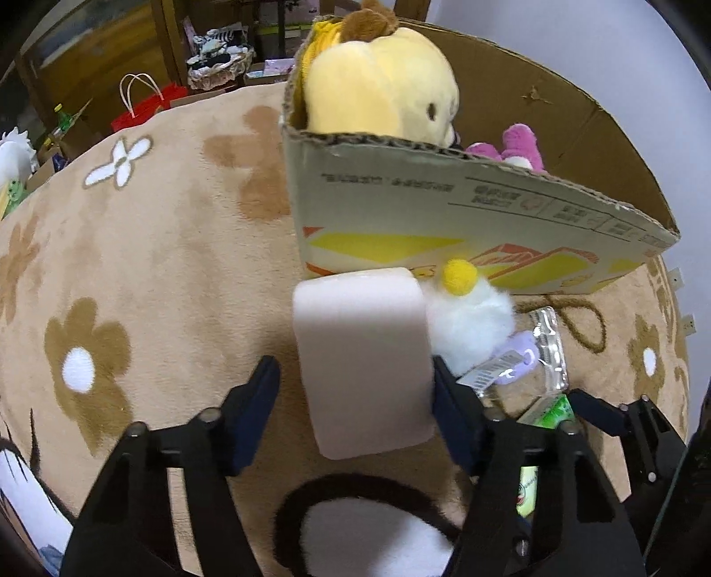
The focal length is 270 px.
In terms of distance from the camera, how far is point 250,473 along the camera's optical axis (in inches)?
4.59

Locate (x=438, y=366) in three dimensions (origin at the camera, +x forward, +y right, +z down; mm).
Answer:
(101, 34, 30)

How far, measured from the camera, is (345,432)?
98mm

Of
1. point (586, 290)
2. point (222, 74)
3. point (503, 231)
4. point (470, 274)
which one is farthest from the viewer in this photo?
point (222, 74)

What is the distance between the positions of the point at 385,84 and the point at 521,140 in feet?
0.490

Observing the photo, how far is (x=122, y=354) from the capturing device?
0.129 m

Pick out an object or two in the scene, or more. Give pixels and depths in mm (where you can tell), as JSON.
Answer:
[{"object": "cardboard box", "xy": [445, 213], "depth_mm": 81}, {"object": "flower-patterned tan rug", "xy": [155, 266], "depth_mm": 153}, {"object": "big yellow plush", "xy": [382, 84], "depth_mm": 64}, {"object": "pale pink block-shaped plush", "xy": [365, 360], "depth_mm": 97}, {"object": "red paper bag", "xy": [146, 104]}]

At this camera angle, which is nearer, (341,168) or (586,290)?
(341,168)

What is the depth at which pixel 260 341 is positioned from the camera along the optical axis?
0.144m

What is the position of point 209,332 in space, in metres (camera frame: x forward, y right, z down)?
(0.142, -0.083, 0.025)

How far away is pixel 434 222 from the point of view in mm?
86

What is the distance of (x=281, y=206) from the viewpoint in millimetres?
175

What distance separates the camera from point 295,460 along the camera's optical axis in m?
0.122

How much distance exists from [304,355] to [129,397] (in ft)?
0.436

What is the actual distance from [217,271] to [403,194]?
0.129 meters

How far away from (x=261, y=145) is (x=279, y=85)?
0.116 metres

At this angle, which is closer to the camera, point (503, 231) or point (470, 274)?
point (503, 231)

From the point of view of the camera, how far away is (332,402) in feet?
0.318
